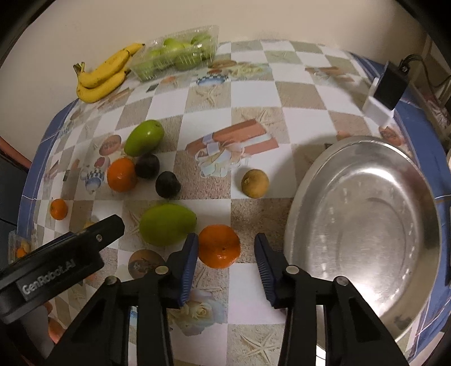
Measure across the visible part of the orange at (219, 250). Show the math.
Physical size ≈ 3.6 cm
Opposite edges: (219, 224), (219, 269)
Size in the image = 269 − 224 = 45 px
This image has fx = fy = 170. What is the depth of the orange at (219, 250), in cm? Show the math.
Distance = focal length × physical size ÷ size in the image = 170 × 3.6 ÷ 45 = 13.6 cm
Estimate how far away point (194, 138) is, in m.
0.20
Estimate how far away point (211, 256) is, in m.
0.13
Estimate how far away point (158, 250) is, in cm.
16.2
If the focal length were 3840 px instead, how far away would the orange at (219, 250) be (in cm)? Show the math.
Distance = focal length × physical size ÷ size in the image = 3840 × 3.6 ÷ 45 = 307.2 cm
